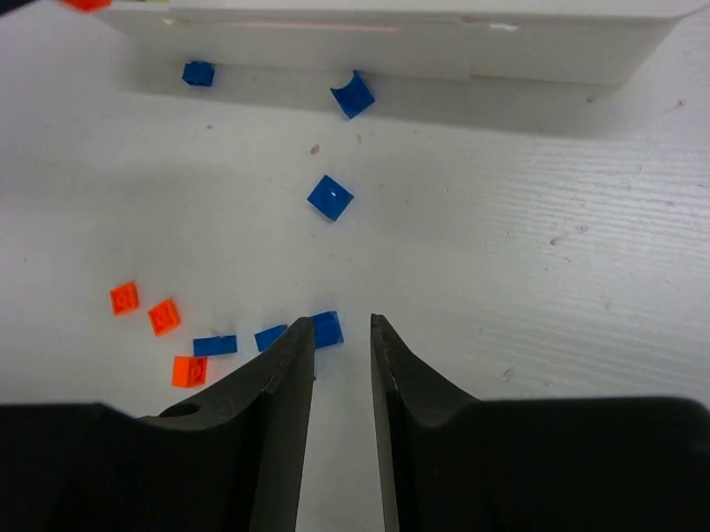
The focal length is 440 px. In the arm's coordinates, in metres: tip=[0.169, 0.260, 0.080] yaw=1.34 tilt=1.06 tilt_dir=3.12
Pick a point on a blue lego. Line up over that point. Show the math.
Blue lego: at (328, 196)
Spot straight below the gripper: (392, 327)
Offset right in the picture: about -0.027 m
Offset up in the picture: about 0.063 m
Picture right, in the arm's axes = (cos(yaw), sin(yaw)) = (cos(1.34), sin(1.34)) = (0.229, 0.973)
Picture up, in the arm's axes = (-sin(yaw), cos(yaw)) = (-0.973, 0.229)
Move = offset right * picture right + offset up * picture up = -0.027 * (0.229, 0.973) + 0.063 * (-0.973, 0.229) = (-0.067, -0.012) m
Target = tip + move = (0.169, 0.260) + (-0.067, -0.012) = (0.102, 0.248) m
Distance to move = sqrt((-0.067)^2 + (-0.012)^2) = 0.068 m
Lined up already (within 0.02 m)? 0.068 >= 0.02, so no
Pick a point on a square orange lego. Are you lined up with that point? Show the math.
Square orange lego: at (163, 315)
Spot straight below the gripper: (392, 327)
Offset right in the picture: about -0.131 m
Offset up in the picture: about 0.008 m
Picture right, in the arm's axes = (cos(yaw), sin(yaw)) = (cos(1.34), sin(1.34)) = (0.229, 0.973)
Picture up, in the arm's axes = (-sin(yaw), cos(yaw)) = (-0.973, 0.229)
Move = offset right * picture right + offset up * picture up = -0.131 * (0.229, 0.973) + 0.008 * (-0.973, 0.229) = (-0.038, -0.126) m
Target = tip + move = (0.169, 0.260) + (-0.038, -0.126) = (0.131, 0.134) m
Distance to move = sqrt((-0.038)^2 + (-0.126)^2) = 0.132 m
Lined up (within 0.02 m)? 0.132 >= 0.02, so no
